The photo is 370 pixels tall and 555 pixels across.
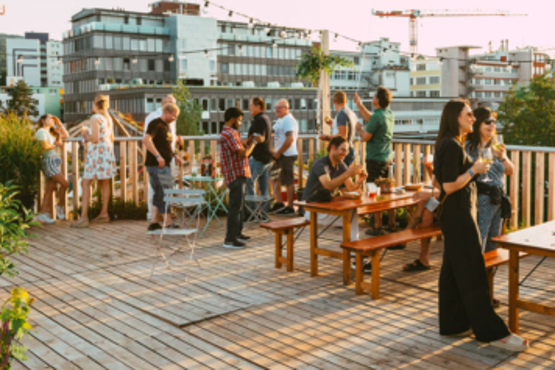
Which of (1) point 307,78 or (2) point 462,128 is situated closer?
(2) point 462,128

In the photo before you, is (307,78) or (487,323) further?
(307,78)

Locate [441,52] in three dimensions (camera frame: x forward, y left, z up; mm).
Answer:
(71202, -20142, 16226)

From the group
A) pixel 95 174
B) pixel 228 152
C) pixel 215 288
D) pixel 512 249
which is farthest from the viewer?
pixel 95 174

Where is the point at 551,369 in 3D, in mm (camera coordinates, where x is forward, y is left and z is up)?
(3593, -1668, -1123)

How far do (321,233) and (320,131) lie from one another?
3079 mm

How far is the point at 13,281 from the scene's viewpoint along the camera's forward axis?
614 cm

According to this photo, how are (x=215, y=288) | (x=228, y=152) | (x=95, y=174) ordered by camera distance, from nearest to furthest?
1. (x=215, y=288)
2. (x=228, y=152)
3. (x=95, y=174)

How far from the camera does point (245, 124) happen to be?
7683 cm

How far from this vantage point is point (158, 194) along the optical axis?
8084 mm

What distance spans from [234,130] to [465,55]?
2448 inches

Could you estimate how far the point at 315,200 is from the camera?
5793 millimetres

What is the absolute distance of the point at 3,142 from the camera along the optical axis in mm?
8577

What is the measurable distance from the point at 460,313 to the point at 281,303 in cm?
155

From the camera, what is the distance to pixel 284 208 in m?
9.02

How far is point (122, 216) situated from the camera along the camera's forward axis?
918 centimetres

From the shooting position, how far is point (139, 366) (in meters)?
4.02

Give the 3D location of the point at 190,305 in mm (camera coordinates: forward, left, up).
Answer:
(5172, 684, -969)

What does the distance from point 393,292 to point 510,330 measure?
1292 millimetres

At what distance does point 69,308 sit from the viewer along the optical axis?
5261 millimetres

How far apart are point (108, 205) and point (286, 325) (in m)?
5.14

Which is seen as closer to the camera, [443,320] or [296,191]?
[443,320]

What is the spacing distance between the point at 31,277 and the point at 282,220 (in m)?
2.44
